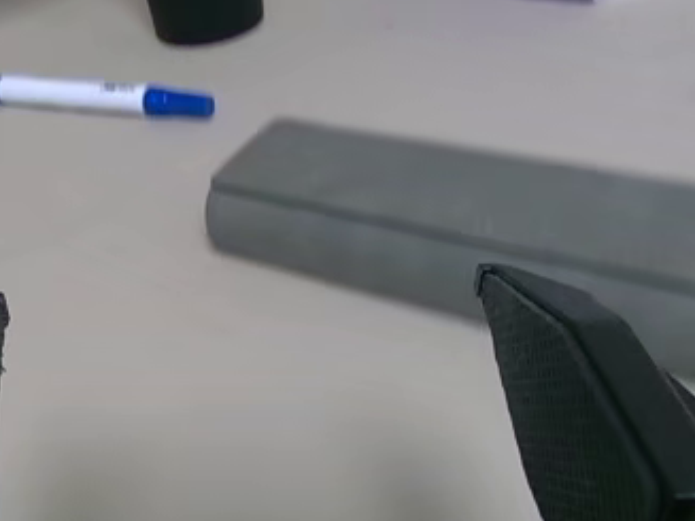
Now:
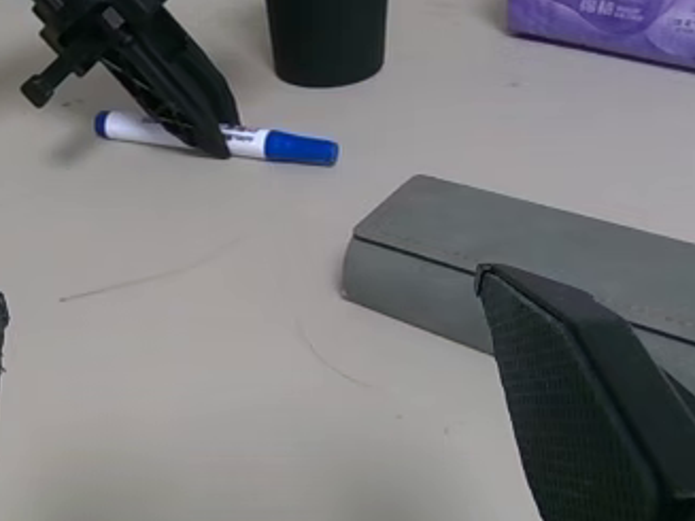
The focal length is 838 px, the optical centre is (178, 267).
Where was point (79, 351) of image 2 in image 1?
out of view
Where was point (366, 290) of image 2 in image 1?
[232, 236]
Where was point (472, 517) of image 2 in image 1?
[335, 449]
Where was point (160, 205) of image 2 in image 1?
[38, 177]
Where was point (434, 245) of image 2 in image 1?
[294, 185]
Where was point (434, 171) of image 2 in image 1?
[310, 116]
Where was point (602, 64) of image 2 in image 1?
out of view
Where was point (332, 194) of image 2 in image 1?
[209, 149]
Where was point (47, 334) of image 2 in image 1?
out of view
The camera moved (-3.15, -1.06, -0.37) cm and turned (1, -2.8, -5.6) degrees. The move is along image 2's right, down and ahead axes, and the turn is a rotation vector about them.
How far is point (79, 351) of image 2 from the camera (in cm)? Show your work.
In image 1: out of view, so can't triangulate
Depth ~ 30.0 cm
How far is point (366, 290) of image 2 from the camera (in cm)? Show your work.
In image 1: (232, 236)
Lens distortion: small
Corrected for the turn = (232, 236) rotated by (-1, 2.8, 5.6) degrees = (275, 258)
Shift in x = 275 - 366 = -91 px
Pixels from centre = 275 - 178 = 97 px
Depth = (focal length * move right - pixels from centre * move ahead) / shift = (838 * (-3.15) - 97 * (-0.37)) / (-91) = (-2639.7 - (-35.89)) / (-91) = -2603.81 / (-91) = 28.6 cm
